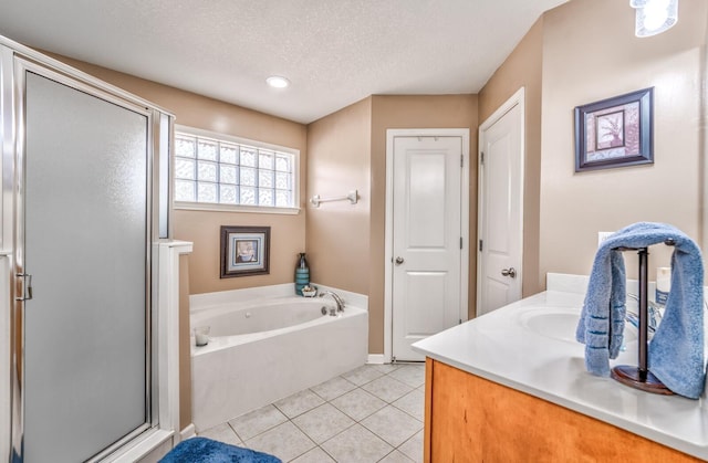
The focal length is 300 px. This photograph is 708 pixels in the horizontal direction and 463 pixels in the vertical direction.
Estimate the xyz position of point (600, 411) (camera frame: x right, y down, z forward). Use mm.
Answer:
(453, 332, 555)

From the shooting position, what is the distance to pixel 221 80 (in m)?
2.36

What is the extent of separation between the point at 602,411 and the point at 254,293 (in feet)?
9.25

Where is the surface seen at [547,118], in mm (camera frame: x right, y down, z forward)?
(1021, -597, 1594)

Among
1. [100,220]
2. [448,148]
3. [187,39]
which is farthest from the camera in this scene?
[448,148]

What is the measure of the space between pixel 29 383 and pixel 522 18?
2.73 m

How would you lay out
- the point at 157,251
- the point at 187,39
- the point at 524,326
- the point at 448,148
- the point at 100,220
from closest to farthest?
the point at 524,326
the point at 100,220
the point at 157,251
the point at 187,39
the point at 448,148

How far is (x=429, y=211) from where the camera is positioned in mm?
2633

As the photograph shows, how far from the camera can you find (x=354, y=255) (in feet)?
9.19

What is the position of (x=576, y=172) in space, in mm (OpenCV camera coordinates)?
(1100, -289, 1487)

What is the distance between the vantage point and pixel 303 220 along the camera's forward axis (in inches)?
132

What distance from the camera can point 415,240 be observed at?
2.65 metres

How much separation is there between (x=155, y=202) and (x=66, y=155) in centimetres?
41

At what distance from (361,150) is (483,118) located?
1049 mm

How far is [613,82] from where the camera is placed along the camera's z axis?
136cm

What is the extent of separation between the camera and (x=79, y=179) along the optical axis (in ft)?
3.87

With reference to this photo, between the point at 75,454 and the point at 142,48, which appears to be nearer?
the point at 75,454

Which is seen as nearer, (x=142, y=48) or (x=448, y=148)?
(x=142, y=48)

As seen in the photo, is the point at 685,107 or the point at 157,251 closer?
the point at 685,107

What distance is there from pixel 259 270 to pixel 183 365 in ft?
4.69

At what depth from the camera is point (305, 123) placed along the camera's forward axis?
334 centimetres

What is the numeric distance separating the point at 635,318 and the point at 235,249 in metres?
2.77

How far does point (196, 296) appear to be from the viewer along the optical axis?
103 inches
